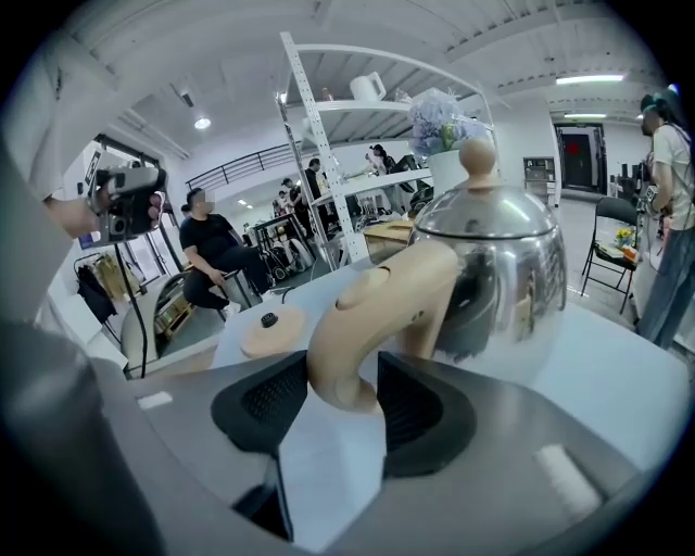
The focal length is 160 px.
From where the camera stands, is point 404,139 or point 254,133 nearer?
point 404,139

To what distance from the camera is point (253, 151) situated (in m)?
5.000

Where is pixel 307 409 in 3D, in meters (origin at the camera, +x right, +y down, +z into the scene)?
(-0.048, 0.181, 0.177)

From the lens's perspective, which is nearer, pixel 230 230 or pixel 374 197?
pixel 230 230

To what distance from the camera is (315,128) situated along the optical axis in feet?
1.952

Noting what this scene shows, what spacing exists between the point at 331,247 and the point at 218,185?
22.323 ft

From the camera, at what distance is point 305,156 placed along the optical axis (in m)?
5.580

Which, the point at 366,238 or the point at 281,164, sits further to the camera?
the point at 281,164

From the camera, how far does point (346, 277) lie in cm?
47.6

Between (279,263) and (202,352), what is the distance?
1281 millimetres

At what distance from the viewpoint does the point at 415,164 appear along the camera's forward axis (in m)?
0.864

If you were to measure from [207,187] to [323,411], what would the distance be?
7.789m

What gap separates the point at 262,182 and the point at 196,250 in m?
5.791

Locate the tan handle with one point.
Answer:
[375, 305]

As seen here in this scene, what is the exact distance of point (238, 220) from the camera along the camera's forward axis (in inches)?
221.79

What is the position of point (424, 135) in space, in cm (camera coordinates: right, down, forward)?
(11.5, -19.9, 18.2)

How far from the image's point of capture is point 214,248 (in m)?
1.313

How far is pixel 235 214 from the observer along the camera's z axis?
5.528m

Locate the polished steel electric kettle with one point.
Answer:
[494, 255]
